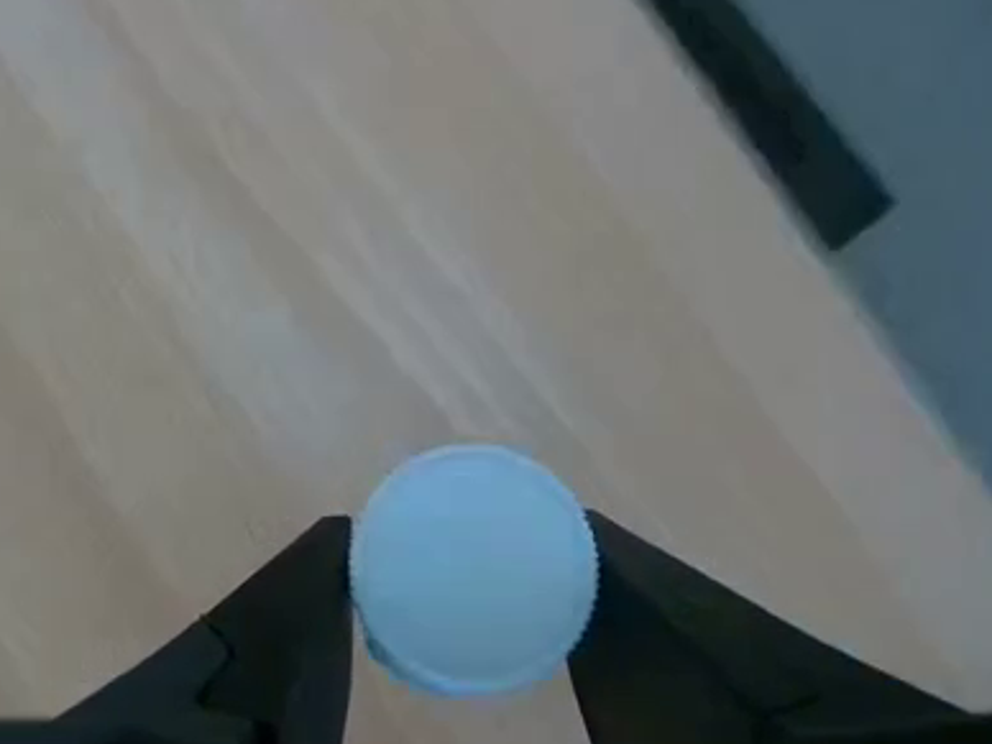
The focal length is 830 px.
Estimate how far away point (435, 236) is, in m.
0.172
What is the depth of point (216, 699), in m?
0.060
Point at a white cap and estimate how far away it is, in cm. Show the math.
Pixel: (474, 540)
Edge pixels: (474, 446), (474, 694)
Span in the image = 694 - 446 = 248 px
True span ≈ 2.5 cm
Depth = focal length · true span / span in the image = 830 · 2.5 / 248 = 8.4 cm
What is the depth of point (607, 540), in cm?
9.4
